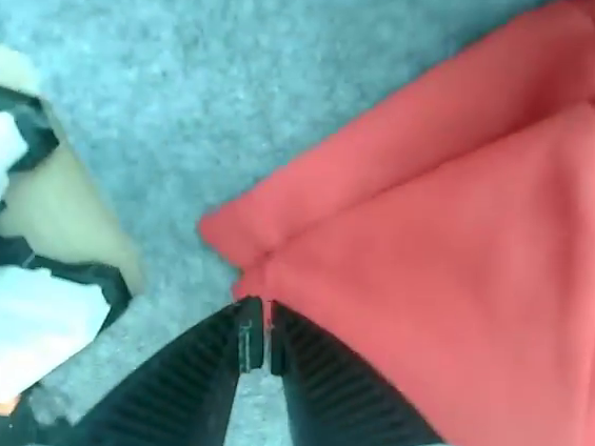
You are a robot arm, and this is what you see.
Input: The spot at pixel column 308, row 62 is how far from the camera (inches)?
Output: 4.3 inches
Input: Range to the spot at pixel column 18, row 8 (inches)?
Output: 4.0 inches
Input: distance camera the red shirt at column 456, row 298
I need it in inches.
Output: 5.4 inches
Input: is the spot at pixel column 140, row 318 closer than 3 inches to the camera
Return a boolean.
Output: False
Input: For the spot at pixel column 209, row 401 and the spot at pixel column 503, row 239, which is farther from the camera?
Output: The spot at pixel column 503, row 239
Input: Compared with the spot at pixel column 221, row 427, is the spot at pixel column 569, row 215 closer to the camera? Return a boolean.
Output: False
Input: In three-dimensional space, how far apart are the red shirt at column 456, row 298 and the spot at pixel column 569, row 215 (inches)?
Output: 1.4 inches
